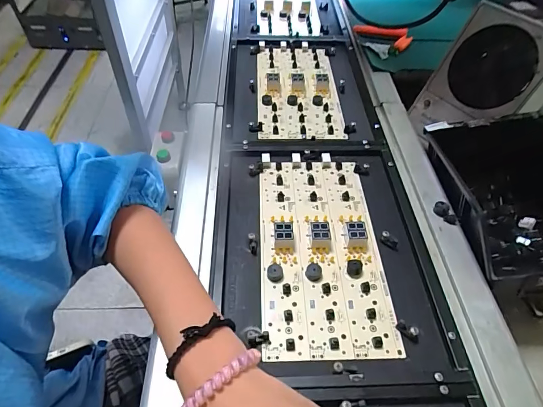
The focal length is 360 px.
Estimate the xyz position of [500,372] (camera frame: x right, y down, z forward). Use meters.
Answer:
(0.199, 0.147, 0.315)

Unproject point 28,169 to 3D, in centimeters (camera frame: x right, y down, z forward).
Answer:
(-17.1, -2.4, 25.4)

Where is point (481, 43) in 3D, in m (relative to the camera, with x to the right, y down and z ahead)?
(0.308, -0.234, 0.529)

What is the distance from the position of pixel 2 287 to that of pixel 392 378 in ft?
1.026

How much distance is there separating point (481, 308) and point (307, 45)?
0.543 meters

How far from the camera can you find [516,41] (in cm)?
50.8

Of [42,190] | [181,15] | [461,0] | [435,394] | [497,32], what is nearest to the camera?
[42,190]

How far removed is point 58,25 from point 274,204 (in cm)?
233.9

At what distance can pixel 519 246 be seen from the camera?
0.459 metres

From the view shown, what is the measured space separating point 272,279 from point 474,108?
420 millimetres

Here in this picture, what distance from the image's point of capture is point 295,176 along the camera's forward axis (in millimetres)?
478

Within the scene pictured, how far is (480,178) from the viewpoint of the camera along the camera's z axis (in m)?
0.536

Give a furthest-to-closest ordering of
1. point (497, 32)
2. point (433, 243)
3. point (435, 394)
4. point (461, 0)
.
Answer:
point (461, 0)
point (497, 32)
point (433, 243)
point (435, 394)

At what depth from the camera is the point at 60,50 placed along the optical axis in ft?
7.225

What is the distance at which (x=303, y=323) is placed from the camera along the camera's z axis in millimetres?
350

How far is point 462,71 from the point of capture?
556 millimetres

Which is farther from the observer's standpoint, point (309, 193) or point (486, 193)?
point (486, 193)

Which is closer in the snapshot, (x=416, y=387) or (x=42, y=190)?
(x=42, y=190)

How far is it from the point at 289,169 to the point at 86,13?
222.2 cm

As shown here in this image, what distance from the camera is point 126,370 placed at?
0.504 metres

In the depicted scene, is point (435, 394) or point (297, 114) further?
point (297, 114)

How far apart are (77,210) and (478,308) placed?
37.9 cm

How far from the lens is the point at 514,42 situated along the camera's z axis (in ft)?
1.673
